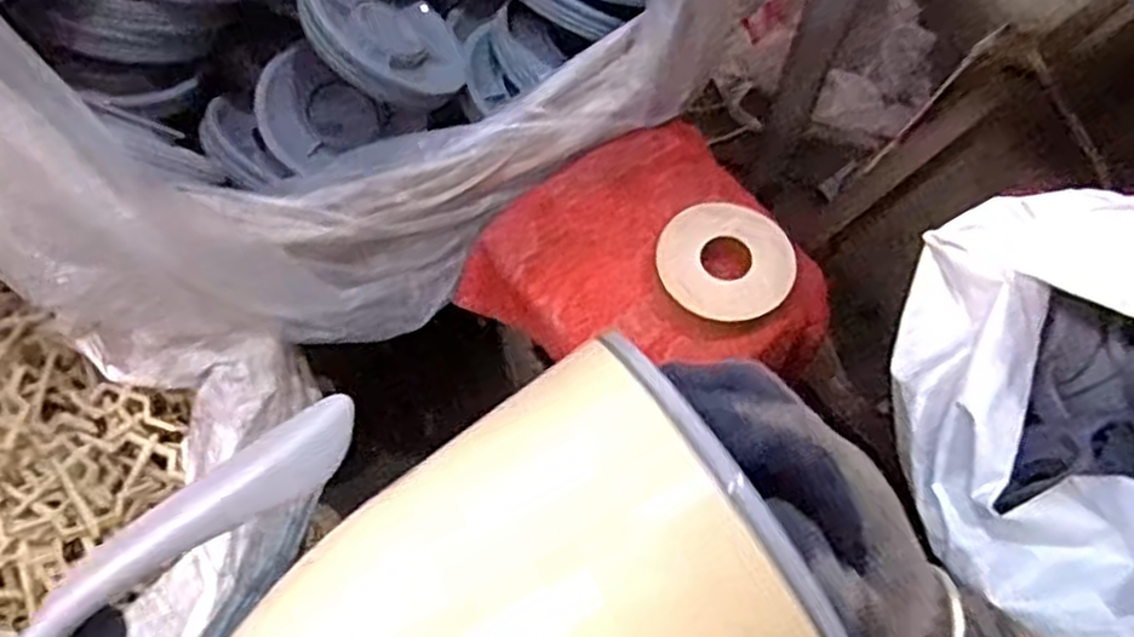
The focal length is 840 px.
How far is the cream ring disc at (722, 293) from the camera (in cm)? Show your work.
Edge pixels: (654, 262), (797, 262)
Physical span ≈ 10.4 cm
Span in pixels = 797 − 654 = 143 px
Depth = focal length × physical span ÷ span in pixels = 840 × 10.4 ÷ 143 = 61.1 cm
